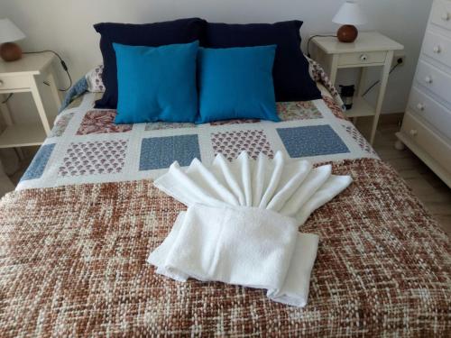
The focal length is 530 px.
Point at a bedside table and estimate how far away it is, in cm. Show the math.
Position in the image: (362, 59)
Edges: (333, 37), (373, 140)
Apparent size = √((373 - 333)² + (140 - 37)²) = 110 px
Real size ≈ 62.4 cm
Distance = focal length · real size / apparent size = 530 · 62.4 / 110 = 300.7 cm
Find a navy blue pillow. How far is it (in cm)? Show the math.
Position in the image: (284, 58)
Edges: (207, 22), (320, 93)
Apparent size = √((320 - 207)² + (93 - 22)²) = 133 px
Real size ≈ 68.1 cm
Distance = focal length · real size / apparent size = 530 · 68.1 / 133 = 271.4 cm
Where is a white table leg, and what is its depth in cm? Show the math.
Position in the image: (381, 94)
Edges: (371, 143), (391, 50)
Apparent size = √((391 - 371)² + (143 - 50)²) = 95 px
Real size ≈ 54.9 cm
Distance = focal length · real size / apparent size = 530 · 54.9 / 95 = 306.3 cm
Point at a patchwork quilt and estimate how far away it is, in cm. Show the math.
Position in the image: (166, 144)
Edges: (36, 155), (355, 131)
Apparent size = √((355 - 36)² + (155 - 131)²) = 320 px
Real size ≈ 142.8 cm
Distance = focal length · real size / apparent size = 530 · 142.8 / 320 = 236.5 cm
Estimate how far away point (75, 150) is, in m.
2.343
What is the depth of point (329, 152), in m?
2.291
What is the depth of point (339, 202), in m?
2.025
